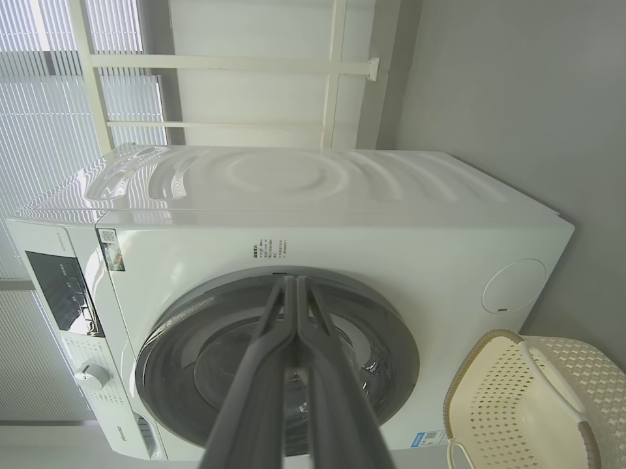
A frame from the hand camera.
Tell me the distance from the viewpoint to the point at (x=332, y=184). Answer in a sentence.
The point at (x=332, y=184) sits 59.7 cm from the camera.

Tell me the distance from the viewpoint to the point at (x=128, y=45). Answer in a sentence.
The point at (x=128, y=45) sits 116.0 cm from the camera.

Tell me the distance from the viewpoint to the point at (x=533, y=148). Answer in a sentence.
The point at (x=533, y=148) sits 63.0 cm from the camera.

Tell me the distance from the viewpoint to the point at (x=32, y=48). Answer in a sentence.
The point at (x=32, y=48) sits 119.2 cm from the camera.

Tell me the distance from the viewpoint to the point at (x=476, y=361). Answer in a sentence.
The point at (x=476, y=361) sits 54.2 cm from the camera.

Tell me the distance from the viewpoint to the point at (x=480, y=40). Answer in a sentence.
The point at (x=480, y=40) sits 79.3 cm from the camera.

